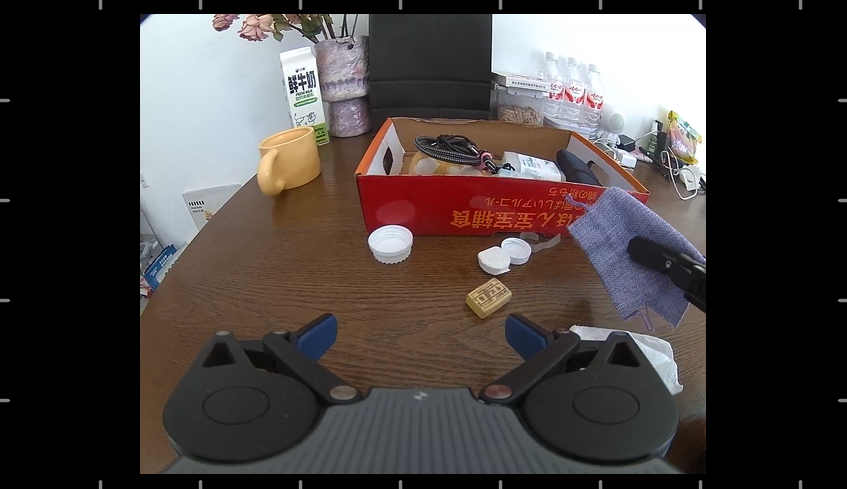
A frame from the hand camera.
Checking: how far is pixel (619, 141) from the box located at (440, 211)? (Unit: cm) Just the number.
65.3

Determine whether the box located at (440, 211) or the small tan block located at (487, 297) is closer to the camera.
small tan block

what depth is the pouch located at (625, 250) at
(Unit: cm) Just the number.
14.8

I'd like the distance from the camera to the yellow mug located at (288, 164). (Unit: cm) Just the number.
34.2

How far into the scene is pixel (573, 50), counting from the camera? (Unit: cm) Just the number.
43.2

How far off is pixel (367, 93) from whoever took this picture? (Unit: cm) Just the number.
49.5

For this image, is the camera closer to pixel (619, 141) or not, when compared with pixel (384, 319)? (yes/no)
No.

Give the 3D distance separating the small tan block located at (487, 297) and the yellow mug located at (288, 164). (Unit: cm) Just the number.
33.0

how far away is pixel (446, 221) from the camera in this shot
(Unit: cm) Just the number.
25.5

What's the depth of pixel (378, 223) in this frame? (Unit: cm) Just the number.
26.0

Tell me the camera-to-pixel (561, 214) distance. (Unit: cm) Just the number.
24.2

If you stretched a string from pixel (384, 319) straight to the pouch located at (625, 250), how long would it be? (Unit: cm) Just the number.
18.9

